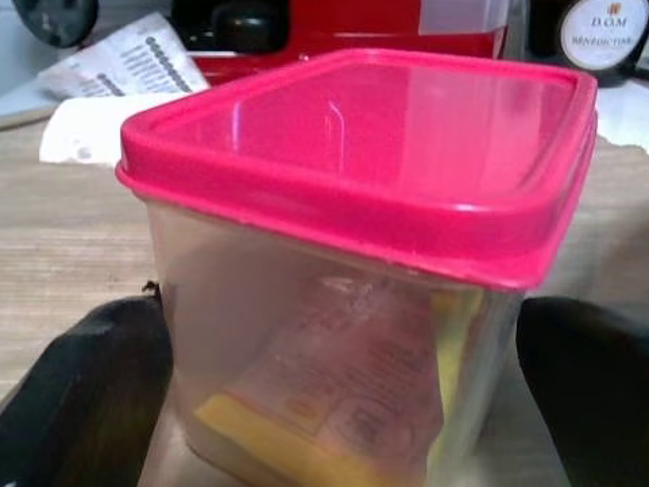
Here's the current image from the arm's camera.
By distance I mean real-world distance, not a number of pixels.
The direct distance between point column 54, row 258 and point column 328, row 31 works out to 18cm.
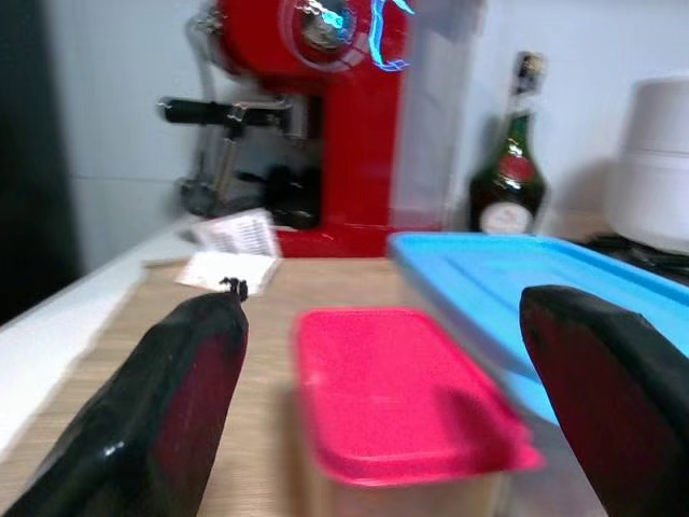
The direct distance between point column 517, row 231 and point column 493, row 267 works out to 32cm.
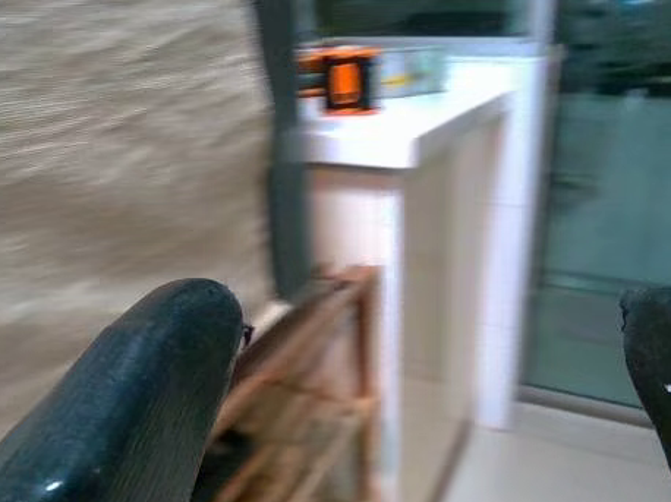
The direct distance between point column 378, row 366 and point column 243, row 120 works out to 40cm.
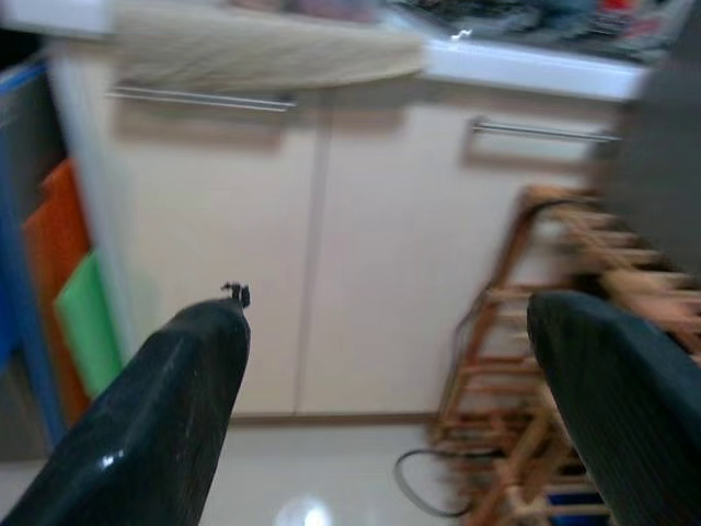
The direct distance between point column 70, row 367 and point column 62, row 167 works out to 30cm.
